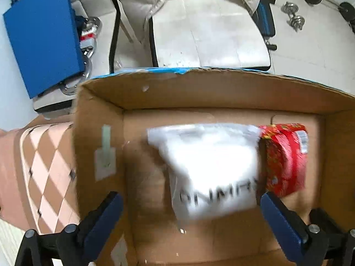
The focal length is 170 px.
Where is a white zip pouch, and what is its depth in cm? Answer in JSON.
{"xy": [211, 168], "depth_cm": 15.3}
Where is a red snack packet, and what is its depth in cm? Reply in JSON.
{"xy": [286, 160], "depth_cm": 17.6}
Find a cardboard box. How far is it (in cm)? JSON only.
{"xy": [244, 93], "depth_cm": 14.8}
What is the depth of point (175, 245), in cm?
21.3
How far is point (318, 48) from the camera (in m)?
0.962
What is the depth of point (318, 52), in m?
0.962
